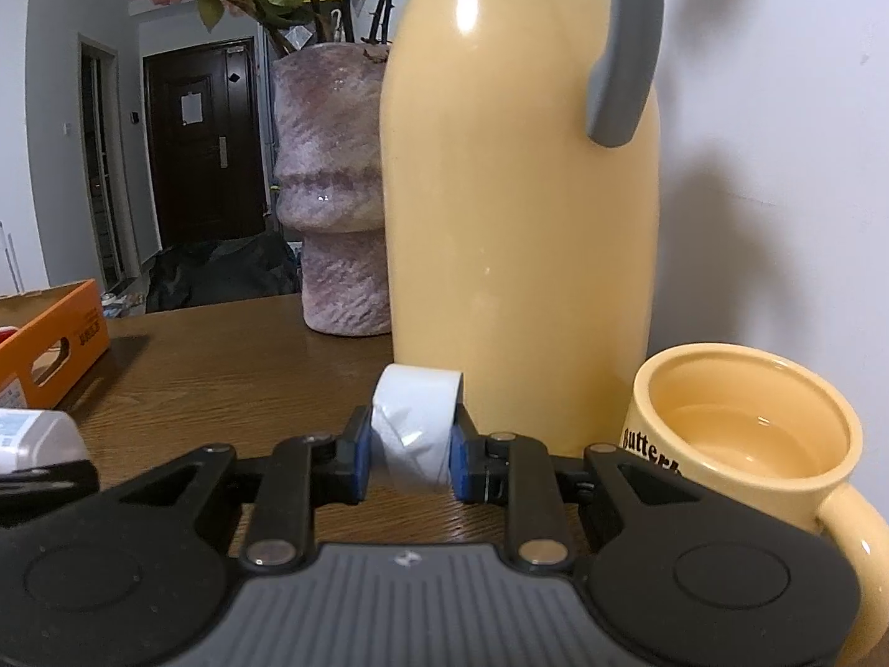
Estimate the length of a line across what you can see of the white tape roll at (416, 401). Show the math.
Real size: about 3.7 cm
Edges: (405, 491), (420, 368)
Apparent size = sqrt((420 - 405)^2 + (491 - 368)^2) = 124 px
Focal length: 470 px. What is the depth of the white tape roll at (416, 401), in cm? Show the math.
Depth = focal length * real size / apparent size = 470 * 3.7 / 124 = 14.0 cm
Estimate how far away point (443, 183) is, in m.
0.180
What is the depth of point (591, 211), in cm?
16.5
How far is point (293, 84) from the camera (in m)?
0.323
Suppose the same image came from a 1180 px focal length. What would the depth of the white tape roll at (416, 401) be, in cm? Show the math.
Depth = focal length * real size / apparent size = 1180 * 3.7 / 124 = 35.2 cm
